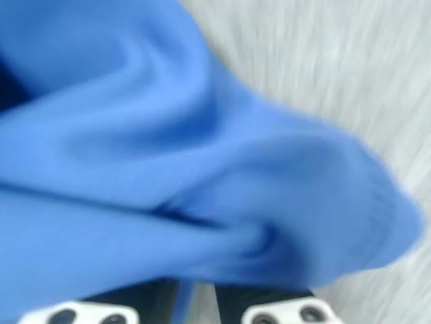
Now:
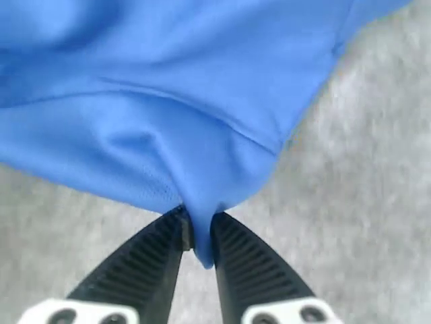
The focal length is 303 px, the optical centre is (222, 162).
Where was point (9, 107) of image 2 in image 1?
out of view
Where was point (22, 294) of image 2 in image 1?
out of view
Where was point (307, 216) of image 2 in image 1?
out of view
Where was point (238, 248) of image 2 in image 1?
on the gripper
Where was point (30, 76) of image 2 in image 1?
out of view
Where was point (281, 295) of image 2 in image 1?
on the gripper
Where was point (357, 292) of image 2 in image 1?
out of view
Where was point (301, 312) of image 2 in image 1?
on the gripper
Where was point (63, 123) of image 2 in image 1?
out of view
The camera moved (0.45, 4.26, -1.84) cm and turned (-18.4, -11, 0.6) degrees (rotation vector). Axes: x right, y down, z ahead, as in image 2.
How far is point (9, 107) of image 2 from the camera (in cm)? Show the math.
In image 1: out of view, so can't triangulate
Estimated depth ≈ 14.9 cm
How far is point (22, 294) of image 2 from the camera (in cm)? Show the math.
In image 1: out of view, so can't triangulate
Estimated depth ≈ 19.9 cm
